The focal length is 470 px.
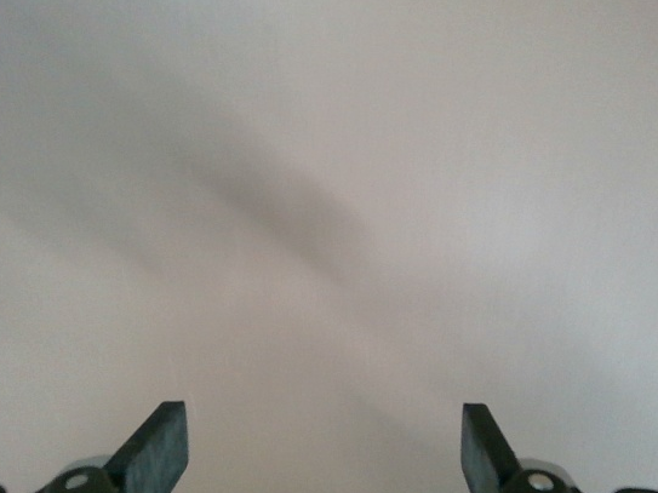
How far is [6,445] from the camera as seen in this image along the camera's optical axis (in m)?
0.301

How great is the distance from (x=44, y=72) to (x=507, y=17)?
237 mm

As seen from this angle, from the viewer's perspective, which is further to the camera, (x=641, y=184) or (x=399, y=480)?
(x=399, y=480)

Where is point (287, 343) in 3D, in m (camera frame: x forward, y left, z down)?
(0.277, 0.024, 0.057)

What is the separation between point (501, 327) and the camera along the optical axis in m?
0.269

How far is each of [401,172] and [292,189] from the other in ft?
0.195

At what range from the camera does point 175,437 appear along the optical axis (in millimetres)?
143

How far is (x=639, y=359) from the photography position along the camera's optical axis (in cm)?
26.9

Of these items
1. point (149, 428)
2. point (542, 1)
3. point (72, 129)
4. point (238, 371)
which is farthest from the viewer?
point (238, 371)

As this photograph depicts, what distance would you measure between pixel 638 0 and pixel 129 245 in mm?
295

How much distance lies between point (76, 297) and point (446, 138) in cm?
22.6

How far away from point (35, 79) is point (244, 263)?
0.465 feet

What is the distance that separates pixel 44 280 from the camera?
0.274 meters

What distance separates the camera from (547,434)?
0.929 ft

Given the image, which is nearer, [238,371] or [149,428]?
[149,428]

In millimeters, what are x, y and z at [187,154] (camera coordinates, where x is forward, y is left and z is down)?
(254, 75, -49)

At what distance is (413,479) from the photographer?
11.60 inches

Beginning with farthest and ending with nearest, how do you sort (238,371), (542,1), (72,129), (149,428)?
(238,371) → (72,129) → (542,1) → (149,428)

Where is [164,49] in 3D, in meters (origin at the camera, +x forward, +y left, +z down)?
(0.242, 0.083, -0.100)

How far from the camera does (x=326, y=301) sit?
10.61 inches

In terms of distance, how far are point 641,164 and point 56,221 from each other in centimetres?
32.1

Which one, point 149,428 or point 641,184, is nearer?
point 149,428

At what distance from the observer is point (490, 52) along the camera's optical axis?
0.235 metres
